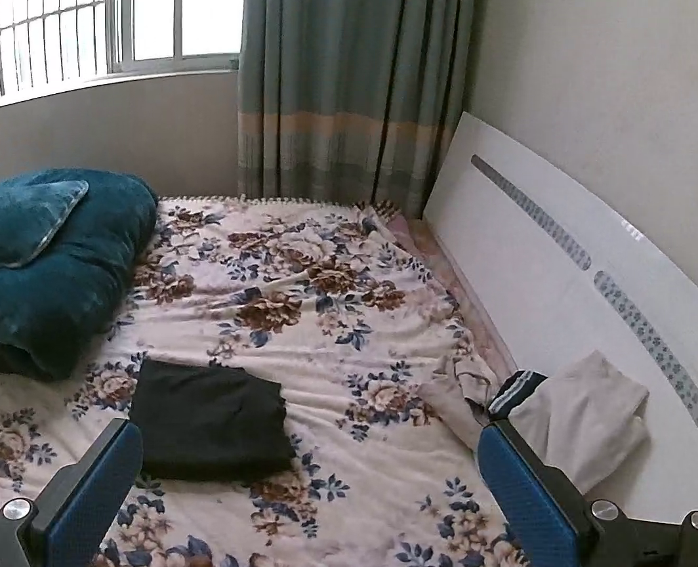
Prompt: need distance the white headboard at x=607, y=320 to the surface at x=508, y=253
Response: About 403mm apart.

Prompt: How far apart are the surface at x=551, y=85 and the surface at x=6, y=83 in real space, point to point?
Response: I get 2260mm.

Prompt: How far away from the viewer does the white headboard at x=607, y=320 sit?
Response: Looks like 704mm.

Prompt: Out of the surface at x=247, y=441 and the surface at x=533, y=237, which one is the farther away?
Response: My answer is the surface at x=533, y=237.

Prompt: Which is closer: the surface at x=234, y=213, the surface at x=508, y=253?
Response: The surface at x=508, y=253 is in front.

Prompt: Depth-wise, the surface at x=551, y=85 or the surface at x=6, y=83: which comes first?
Response: Closer: the surface at x=551, y=85

Prompt: How distant is the surface at x=234, y=213 from the surface at x=288, y=231?
Response: Best guess: 214mm.

